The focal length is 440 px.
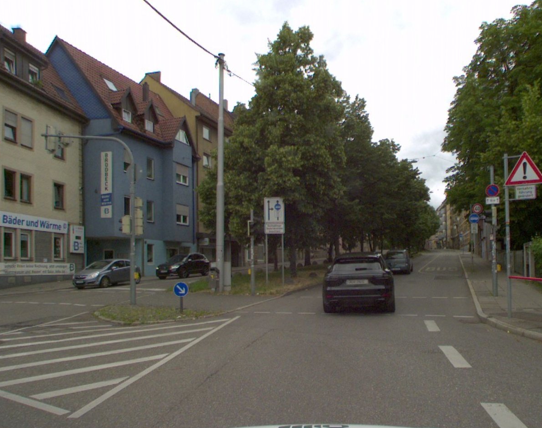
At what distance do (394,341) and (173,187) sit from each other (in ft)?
98.9

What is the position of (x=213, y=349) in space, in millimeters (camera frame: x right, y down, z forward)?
(-975, 2341, 7595)

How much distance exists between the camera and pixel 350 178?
29.1 metres

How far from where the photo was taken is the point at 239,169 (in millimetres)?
21816

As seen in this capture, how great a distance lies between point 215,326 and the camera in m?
10.0

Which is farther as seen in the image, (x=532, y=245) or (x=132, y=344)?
(x=532, y=245)

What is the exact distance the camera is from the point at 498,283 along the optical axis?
57.0 feet

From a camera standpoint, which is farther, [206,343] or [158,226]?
[158,226]

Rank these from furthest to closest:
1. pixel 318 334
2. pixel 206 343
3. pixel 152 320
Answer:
pixel 152 320 → pixel 318 334 → pixel 206 343

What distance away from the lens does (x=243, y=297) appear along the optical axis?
16782 millimetres

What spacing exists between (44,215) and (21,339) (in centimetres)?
2092

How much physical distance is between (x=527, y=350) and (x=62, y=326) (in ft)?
33.7

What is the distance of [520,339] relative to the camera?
24.5 ft

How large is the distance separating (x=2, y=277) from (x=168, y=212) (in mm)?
13430

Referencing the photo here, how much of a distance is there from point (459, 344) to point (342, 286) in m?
4.05

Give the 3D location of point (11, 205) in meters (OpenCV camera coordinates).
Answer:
(-14.04, -0.35, 25.58)

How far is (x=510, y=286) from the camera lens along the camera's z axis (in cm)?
1609

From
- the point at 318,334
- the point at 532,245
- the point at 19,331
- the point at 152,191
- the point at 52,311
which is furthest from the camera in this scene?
the point at 152,191

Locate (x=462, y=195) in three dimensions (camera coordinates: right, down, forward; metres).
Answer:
(13.42, -1.26, 29.87)

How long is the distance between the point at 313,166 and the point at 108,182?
1689cm

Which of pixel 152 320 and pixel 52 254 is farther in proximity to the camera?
pixel 52 254

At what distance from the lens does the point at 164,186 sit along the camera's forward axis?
3621 centimetres

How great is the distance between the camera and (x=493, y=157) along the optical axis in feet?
81.5
